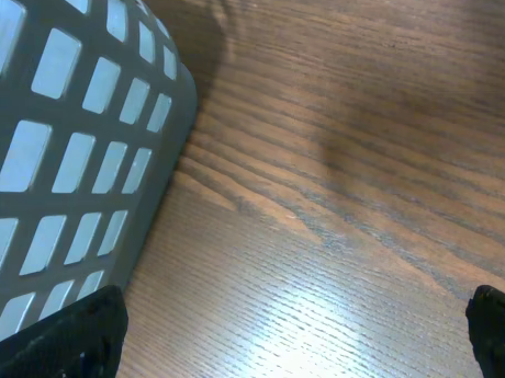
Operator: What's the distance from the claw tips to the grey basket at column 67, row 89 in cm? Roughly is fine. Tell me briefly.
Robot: Something like 11 cm.
